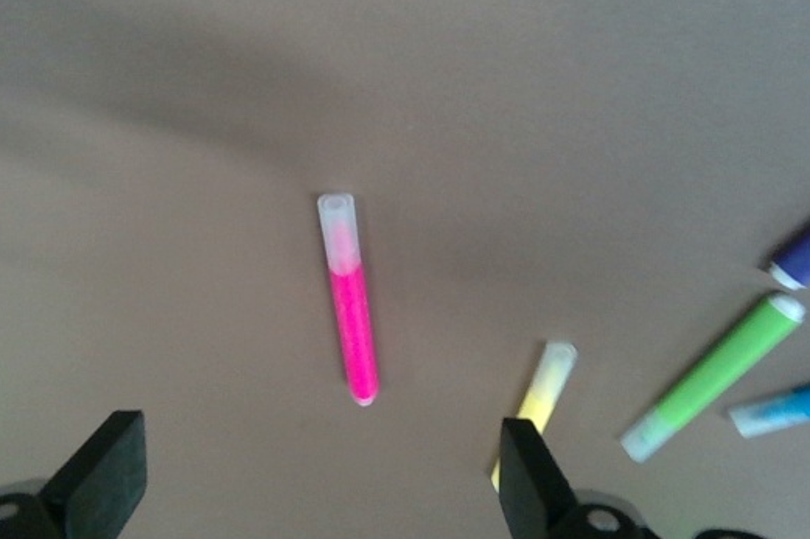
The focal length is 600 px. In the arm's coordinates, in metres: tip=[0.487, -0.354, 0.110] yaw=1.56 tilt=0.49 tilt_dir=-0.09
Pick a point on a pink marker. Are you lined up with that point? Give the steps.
Pink marker: at (336, 207)
Where the gripper would land: (345, 223)
Error right in the image ≈ -0.004 m
Error up in the image ≈ 0.007 m
Image right, in the arm's axes = (cos(yaw), sin(yaw)) = (cos(1.56), sin(1.56)) = (0.011, 1.000)
Image up, in the arm's axes = (-sin(yaw), cos(yaw)) = (-1.000, 0.011)
Move = error right × image right + error up × image up = -0.004 × (0.011, 1.000) + 0.007 × (-1.000, 0.011) = (-0.007, -0.004) m
New position = tip + move = (0.487, -0.354) + (-0.007, -0.004) = (0.480, -0.358) m
Length of the move = √((-0.007)² + (-0.004)²) = 0.008 m
Lined up (within 0.02 m)? 0.008 < 0.02, so yes
